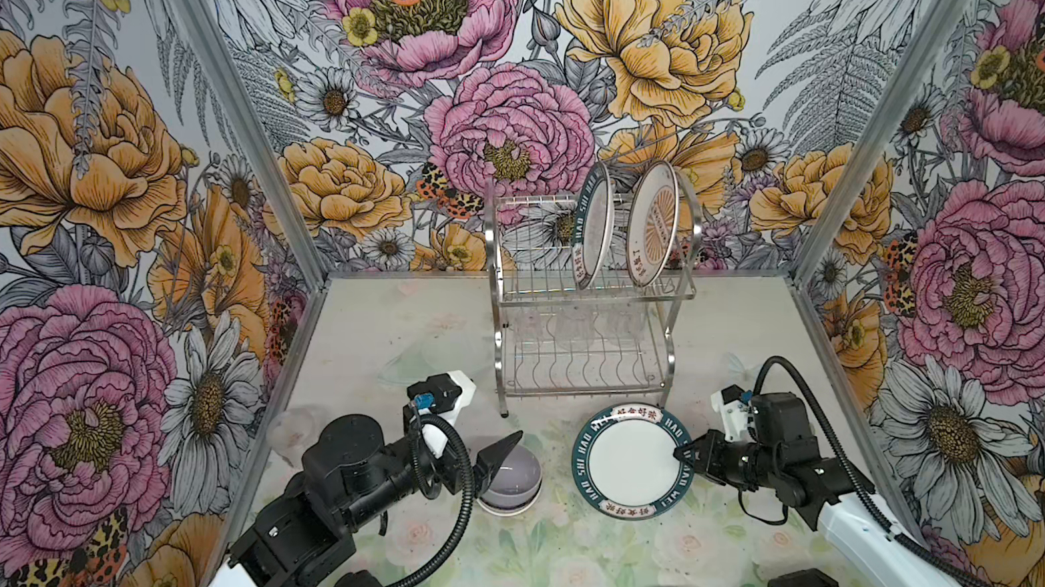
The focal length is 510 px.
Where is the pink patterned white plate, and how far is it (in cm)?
(650, 241), 85.8 cm
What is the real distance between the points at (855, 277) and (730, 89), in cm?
48.4
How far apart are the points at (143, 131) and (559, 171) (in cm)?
70.4
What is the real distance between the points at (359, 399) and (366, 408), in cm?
2.3
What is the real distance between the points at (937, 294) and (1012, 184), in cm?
20.1
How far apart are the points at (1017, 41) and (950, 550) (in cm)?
78.4
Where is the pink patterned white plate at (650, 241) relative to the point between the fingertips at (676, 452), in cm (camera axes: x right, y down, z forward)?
-3.5, -34.9, 3.3
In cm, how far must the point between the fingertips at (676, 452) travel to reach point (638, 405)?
10.1
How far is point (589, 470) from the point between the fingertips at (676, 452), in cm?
14.4
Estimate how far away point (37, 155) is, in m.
0.575
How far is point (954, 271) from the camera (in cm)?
82.9
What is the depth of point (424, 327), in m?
1.137
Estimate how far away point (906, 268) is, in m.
0.936
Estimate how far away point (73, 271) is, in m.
0.617
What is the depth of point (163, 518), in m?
0.764
